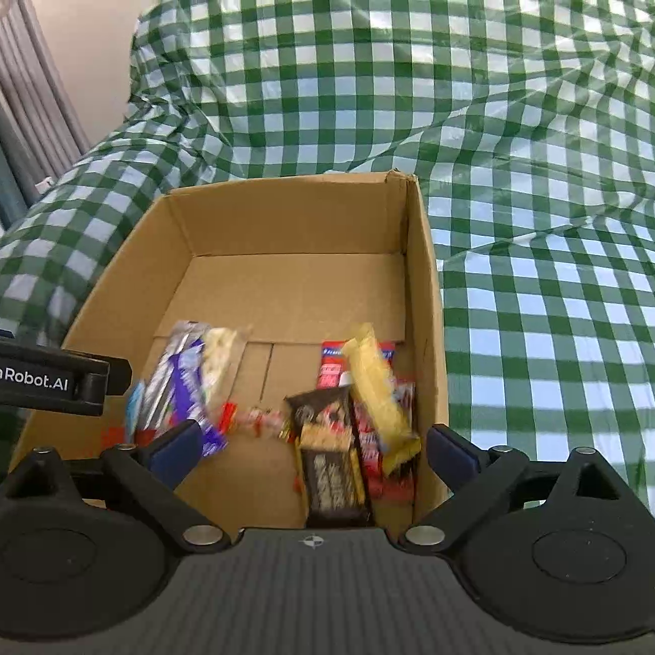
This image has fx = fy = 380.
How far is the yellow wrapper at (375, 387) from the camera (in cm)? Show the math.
Real size: about 2.7 cm
Edges: (357, 394), (392, 382)
Size in pixels = sqrt((392 - 357)^2 + (394 - 382)^2) = 37 px
Distance = focal length * real size / size in pixels = 380 * 2.7 / 37 = 27.7 cm
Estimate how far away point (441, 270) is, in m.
0.428
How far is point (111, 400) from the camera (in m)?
0.311
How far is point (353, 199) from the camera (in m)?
0.370
